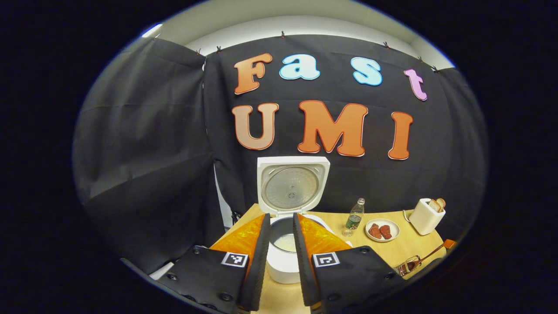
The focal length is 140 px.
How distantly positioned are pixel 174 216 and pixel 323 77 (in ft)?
4.033

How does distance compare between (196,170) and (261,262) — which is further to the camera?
(196,170)

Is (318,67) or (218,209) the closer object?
(318,67)

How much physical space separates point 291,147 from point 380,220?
67.4cm

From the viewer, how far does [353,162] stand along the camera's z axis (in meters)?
0.651

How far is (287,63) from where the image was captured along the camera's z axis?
63.3 centimetres

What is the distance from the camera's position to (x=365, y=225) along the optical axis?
1.656ft

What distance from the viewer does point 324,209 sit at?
757mm

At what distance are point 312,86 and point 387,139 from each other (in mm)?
510

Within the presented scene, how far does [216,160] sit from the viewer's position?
0.951 metres

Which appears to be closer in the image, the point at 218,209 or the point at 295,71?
the point at 295,71

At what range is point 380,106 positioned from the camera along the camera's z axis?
532mm

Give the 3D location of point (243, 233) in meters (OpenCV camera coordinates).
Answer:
(-0.031, 0.073, 0.101)

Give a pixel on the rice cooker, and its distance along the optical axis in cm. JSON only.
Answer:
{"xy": [285, 244], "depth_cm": 40.9}

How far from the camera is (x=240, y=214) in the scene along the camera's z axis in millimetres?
1081

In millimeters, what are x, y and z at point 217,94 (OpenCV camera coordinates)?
(-442, -523, 828)

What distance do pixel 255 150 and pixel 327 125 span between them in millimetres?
450

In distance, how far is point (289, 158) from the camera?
1.336 feet
